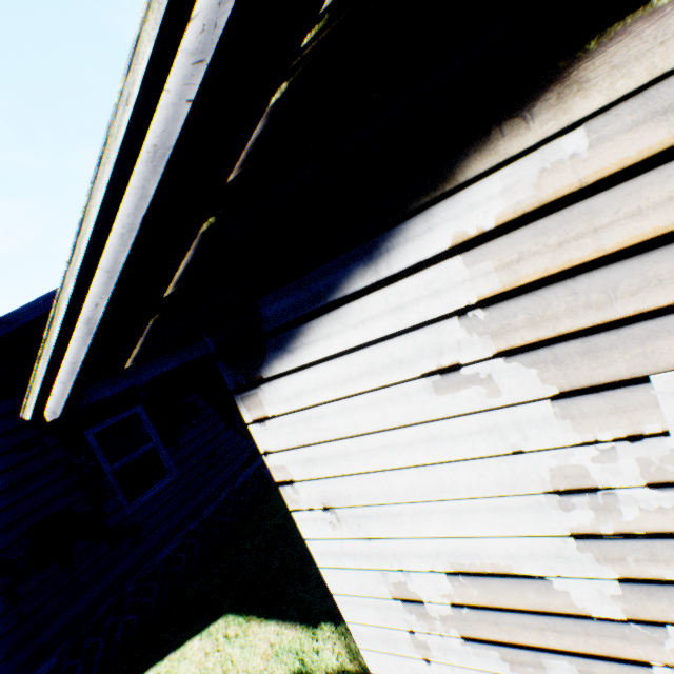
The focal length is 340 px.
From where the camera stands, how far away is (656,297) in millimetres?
1180

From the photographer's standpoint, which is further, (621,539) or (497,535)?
(497,535)

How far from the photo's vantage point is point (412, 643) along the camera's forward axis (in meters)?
2.21

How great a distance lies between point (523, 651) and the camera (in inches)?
72.9

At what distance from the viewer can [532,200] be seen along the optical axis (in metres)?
1.25

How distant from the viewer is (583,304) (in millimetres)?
1277

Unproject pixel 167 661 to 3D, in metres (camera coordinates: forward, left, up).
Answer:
(4.59, 2.30, -4.42)

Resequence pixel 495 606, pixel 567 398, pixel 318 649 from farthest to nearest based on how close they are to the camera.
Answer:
pixel 318 649 > pixel 495 606 > pixel 567 398

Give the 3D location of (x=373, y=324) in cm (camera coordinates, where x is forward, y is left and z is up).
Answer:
(167, -18, 6)

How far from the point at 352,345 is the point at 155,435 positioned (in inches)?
244

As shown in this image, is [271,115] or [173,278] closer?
[271,115]

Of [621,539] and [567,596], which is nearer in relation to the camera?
[621,539]

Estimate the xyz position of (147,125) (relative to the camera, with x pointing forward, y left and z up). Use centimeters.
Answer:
(125, 70, 78)

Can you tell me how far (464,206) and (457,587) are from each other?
204cm

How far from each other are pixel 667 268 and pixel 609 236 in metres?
0.21

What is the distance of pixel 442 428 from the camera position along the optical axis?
167cm

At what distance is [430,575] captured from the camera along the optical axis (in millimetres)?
1981

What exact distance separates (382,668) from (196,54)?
3.64 metres

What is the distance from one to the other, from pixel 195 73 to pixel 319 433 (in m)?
1.76

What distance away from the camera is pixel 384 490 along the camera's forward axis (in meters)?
1.94

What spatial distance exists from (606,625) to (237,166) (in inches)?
114

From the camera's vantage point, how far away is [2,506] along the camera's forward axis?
4.59 m

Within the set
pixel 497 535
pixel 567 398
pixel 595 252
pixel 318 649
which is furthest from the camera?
pixel 318 649
